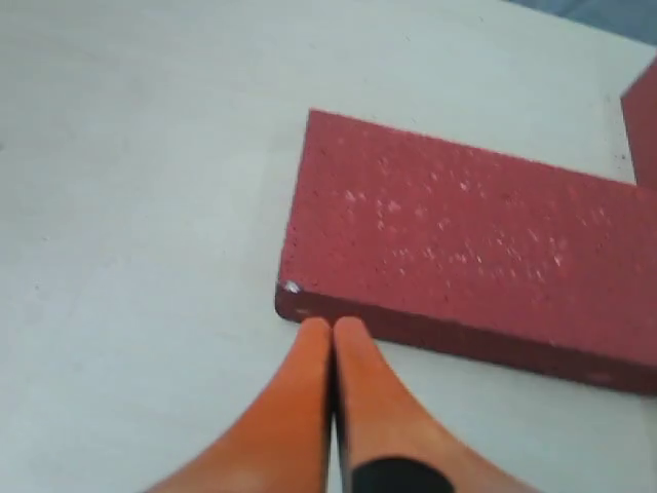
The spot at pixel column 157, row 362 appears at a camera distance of 272 mm.
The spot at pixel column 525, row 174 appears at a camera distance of 325 mm.
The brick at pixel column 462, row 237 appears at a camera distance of 289 mm.
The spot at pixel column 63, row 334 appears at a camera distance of 271 mm.
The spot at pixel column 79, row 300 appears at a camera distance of 281 mm.
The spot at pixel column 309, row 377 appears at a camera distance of 88 mm.
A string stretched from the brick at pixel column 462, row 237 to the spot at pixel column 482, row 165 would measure 58 mm.
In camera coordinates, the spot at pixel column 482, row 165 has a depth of 320 mm.
